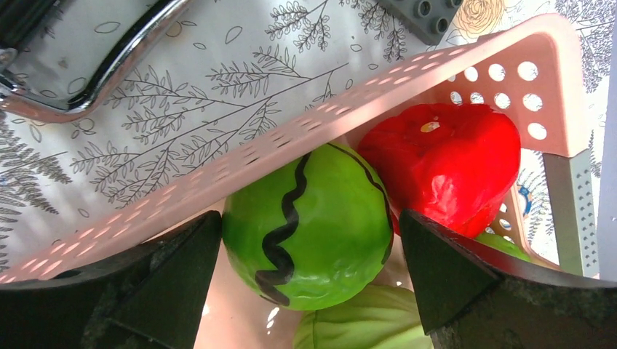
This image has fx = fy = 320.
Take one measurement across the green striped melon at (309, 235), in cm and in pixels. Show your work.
Actual size ≈ 7.2 cm
Edge pixels: (239, 274), (386, 195)
Size in pixels = √((386 - 239)² + (274 - 195)²) = 167 px
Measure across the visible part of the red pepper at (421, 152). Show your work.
Actual size ≈ 7.7 cm
Edge pixels: (366, 135), (513, 182)
Size in pixels = √((513 - 366)² + (182 - 135)²) = 154 px
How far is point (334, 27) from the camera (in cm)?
17.5
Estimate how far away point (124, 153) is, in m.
0.166
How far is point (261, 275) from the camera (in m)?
0.126
